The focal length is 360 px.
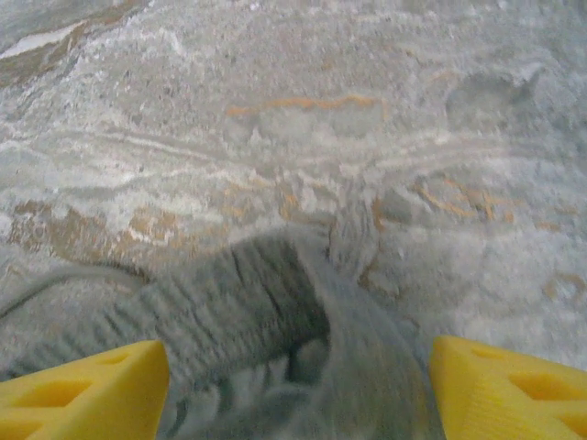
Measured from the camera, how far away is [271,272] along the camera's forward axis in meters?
0.152

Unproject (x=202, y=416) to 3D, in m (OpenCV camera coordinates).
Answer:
(-0.041, 0.087, 0.158)

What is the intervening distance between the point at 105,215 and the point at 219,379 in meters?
0.096

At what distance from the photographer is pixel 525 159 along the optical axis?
0.135 meters

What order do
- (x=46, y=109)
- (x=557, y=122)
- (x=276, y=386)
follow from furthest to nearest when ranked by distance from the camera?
(x=46, y=109), (x=276, y=386), (x=557, y=122)

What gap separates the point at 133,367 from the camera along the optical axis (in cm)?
7.7

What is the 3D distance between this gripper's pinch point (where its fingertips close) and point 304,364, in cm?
6.7

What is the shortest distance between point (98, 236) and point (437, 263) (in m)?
0.159

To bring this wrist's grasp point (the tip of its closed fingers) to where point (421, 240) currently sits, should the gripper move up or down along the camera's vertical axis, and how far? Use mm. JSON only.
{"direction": "up", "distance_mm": 27}

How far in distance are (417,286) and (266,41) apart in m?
0.121

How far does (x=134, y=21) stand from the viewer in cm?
16.4

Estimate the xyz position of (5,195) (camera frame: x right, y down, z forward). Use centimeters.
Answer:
(-15.3, -1.3, 18.7)

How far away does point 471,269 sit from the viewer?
0.467 ft

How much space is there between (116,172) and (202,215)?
4.9cm

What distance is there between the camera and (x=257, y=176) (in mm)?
158

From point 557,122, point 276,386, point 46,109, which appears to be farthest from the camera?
point 46,109

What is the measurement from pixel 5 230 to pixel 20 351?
0.066m

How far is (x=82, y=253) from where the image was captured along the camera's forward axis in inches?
7.07

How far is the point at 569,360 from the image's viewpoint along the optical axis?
0.138 metres

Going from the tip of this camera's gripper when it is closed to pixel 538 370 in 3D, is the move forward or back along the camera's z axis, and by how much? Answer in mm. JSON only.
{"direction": "back", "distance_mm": 23}

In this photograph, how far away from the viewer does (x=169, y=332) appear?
0.158 m

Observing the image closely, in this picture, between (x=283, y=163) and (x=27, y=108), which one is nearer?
(x=283, y=163)

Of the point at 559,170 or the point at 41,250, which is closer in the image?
the point at 559,170

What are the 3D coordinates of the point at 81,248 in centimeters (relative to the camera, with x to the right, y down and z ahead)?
(-10.8, 1.4, 18.0)

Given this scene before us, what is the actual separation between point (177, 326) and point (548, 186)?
162mm

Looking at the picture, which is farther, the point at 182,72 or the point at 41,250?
the point at 41,250

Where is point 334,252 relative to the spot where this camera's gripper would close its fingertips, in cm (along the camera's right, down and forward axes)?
(1.6, -2.2, 6.0)
